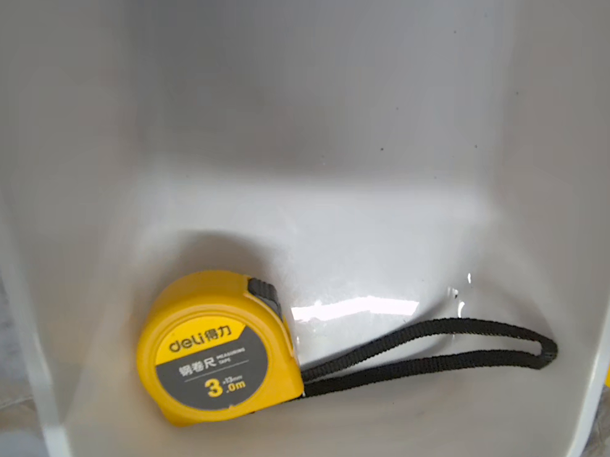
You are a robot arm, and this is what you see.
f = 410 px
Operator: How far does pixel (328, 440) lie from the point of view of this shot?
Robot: 0.171 m
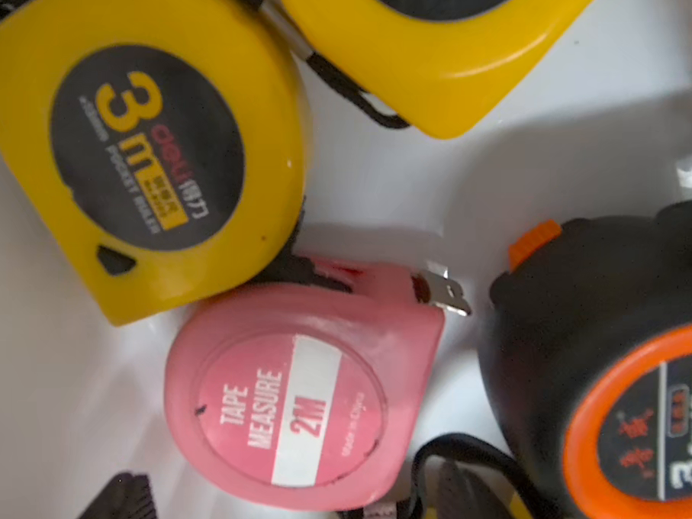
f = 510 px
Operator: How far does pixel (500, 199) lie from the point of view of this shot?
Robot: 0.116 m
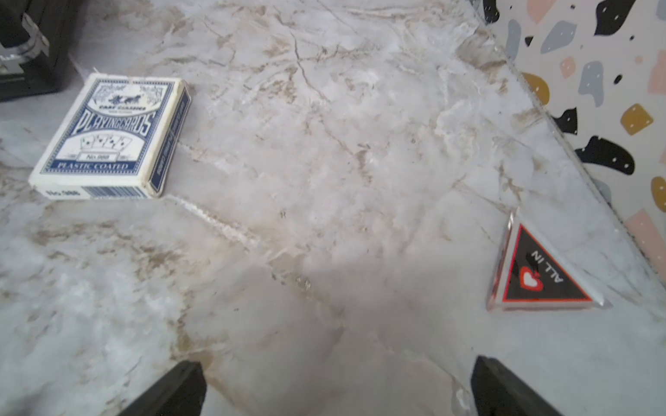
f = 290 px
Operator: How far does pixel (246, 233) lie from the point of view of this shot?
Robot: 0.179 m
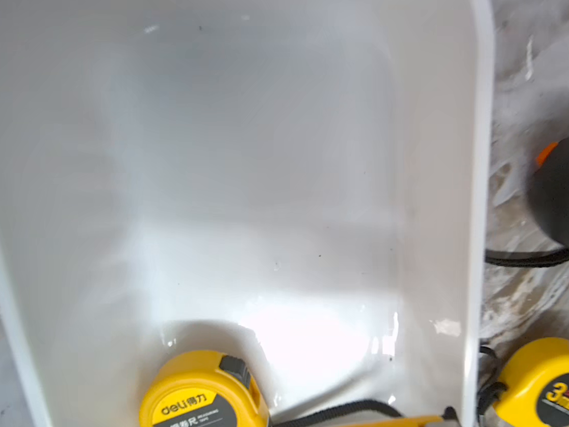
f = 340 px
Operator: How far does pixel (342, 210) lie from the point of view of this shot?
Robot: 0.175 m
